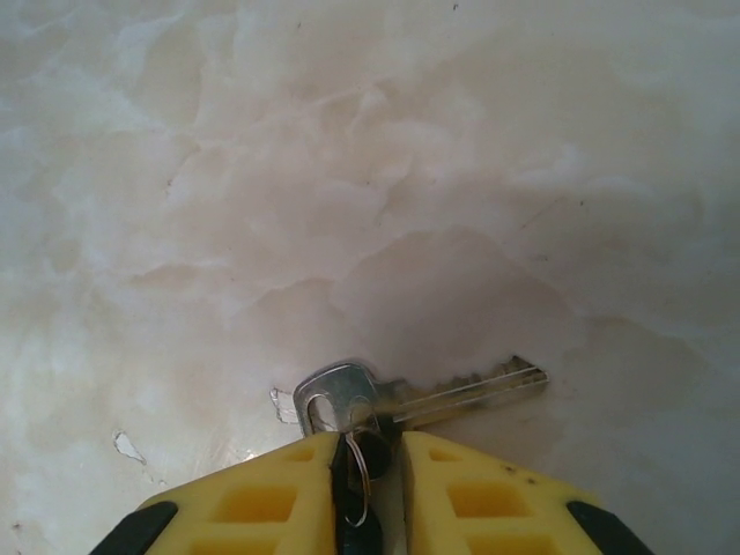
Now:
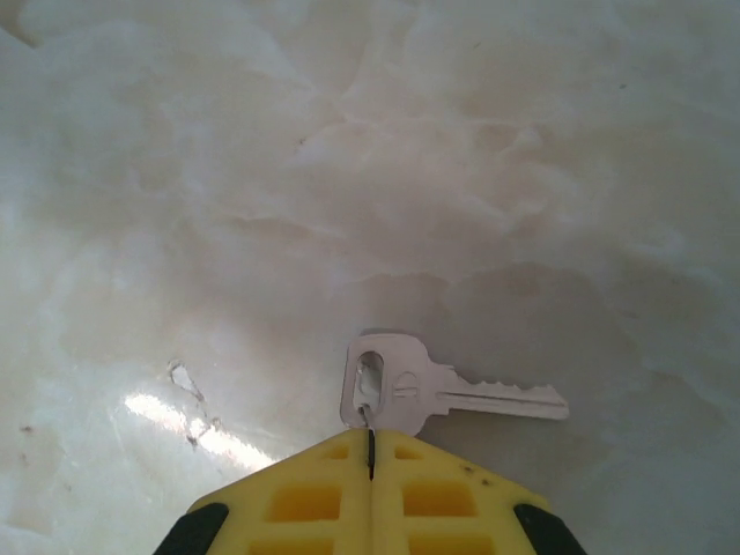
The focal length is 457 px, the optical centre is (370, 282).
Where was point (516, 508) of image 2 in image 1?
on the gripper
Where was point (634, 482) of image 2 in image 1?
[605, 461]
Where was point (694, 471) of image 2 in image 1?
[678, 430]
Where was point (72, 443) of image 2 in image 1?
[53, 532]
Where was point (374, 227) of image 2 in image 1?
[250, 245]
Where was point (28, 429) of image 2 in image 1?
[17, 526]
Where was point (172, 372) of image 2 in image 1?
[116, 442]
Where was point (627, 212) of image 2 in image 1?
[501, 141]
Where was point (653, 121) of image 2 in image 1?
[501, 31]
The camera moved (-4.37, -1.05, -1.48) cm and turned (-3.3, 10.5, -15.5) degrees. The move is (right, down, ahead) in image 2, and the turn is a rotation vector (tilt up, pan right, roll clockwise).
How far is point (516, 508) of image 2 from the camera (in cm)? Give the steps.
Match in image 1: it moves with the camera, so can't triangulate
Depth ≈ 6.2 cm
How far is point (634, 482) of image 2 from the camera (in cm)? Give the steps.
Match in image 1: (605, 461)
Lens distortion: small
Corrected for the turn = (605, 461) rotated by (3.3, -10.5, 15.5) degrees = (457, 462)
Parallax in x = 457 - 634 = -177 px
Pixels from centre = 457 - 370 = 87 px
Depth = (focal length * move right - pixels from centre * move ahead) / parallax = (457 * (-4.37) - 87 * (-1.48)) / (-177) = (-1997.09 - (-128.76)) / (-177) = -1868.33 / (-177) = 10.6 cm
